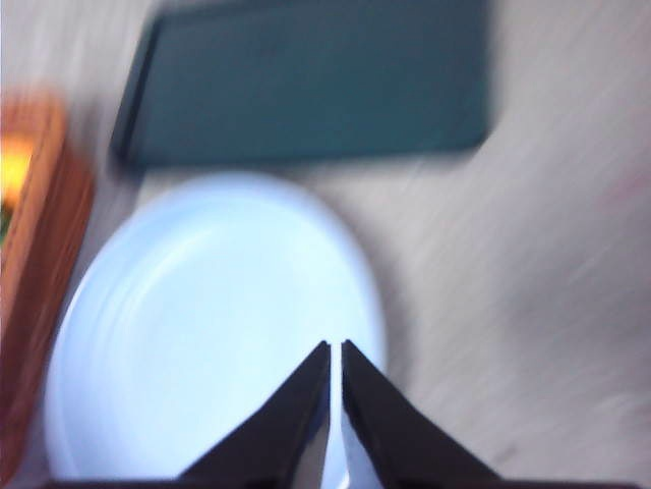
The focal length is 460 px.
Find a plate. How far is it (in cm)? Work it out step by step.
Location: (209, 295)
Edge pixels: (46, 400), (353, 240)
Span in pixels = sqrt((353 - 46)**2 + (400 - 240)**2) = 346 px
Physical span ~ 19.9 cm
Distance = focal length * physical span / span in pixels = 460 * 19.9 / 346 = 26.5 cm
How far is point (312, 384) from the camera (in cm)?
9.5
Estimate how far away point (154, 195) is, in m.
0.323
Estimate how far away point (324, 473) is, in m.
0.221
